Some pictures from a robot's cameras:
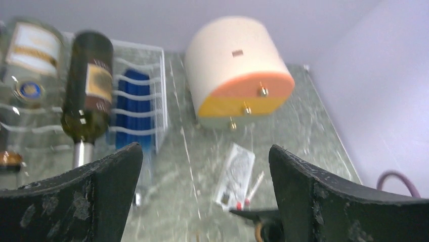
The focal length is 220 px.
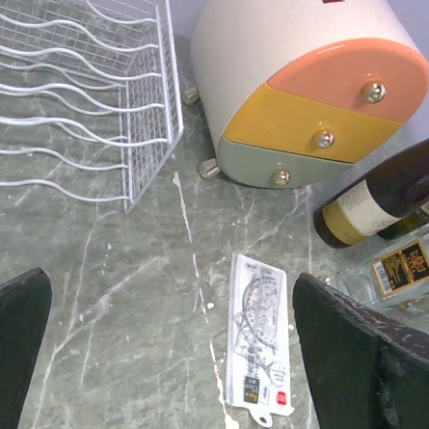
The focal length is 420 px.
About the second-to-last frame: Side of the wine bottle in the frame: left.
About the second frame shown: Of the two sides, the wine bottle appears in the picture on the right.
